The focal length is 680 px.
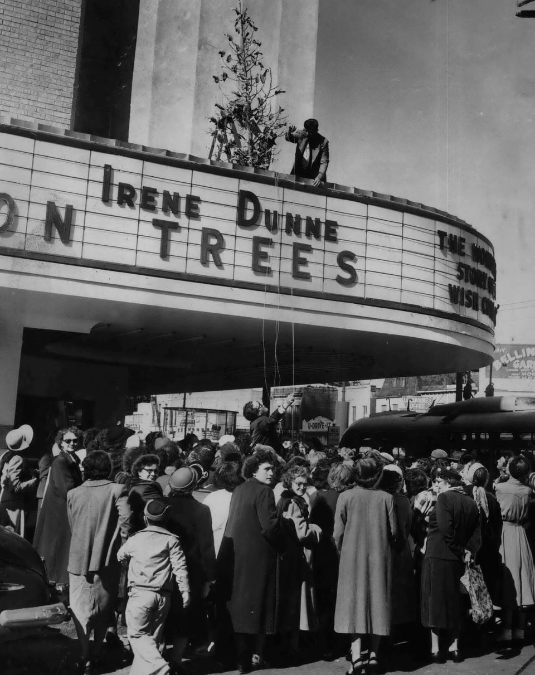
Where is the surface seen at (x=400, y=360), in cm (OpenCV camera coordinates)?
(336, 59, 1723)

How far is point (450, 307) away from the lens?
46.6ft

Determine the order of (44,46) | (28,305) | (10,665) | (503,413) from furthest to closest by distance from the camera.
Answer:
(503,413), (44,46), (28,305), (10,665)

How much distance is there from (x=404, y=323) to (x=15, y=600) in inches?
400

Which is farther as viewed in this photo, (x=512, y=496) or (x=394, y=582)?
(x=512, y=496)

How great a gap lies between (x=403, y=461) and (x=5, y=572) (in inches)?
364

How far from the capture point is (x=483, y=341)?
15.4 m

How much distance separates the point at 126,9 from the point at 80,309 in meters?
8.88

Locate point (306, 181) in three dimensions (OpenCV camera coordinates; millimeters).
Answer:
(732, -2898, 12711)

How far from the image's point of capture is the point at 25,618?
4402mm

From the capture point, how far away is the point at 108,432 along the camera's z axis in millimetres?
8516

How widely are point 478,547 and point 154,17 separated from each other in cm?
1470

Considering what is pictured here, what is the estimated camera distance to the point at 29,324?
1266cm

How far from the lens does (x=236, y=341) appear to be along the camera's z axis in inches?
596

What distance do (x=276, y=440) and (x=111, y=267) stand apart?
400 centimetres

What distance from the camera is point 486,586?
6797 mm

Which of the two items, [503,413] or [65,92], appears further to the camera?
[503,413]

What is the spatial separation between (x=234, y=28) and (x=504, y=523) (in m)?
13.3

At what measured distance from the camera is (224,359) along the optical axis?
18.9 m

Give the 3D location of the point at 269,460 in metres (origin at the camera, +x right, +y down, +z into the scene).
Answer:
(0.02, 1.06, 5.91)

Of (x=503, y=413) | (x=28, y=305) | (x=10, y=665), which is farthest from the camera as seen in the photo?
(x=503, y=413)

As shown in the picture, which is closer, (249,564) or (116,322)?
(249,564)

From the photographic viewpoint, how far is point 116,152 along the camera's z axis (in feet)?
36.6
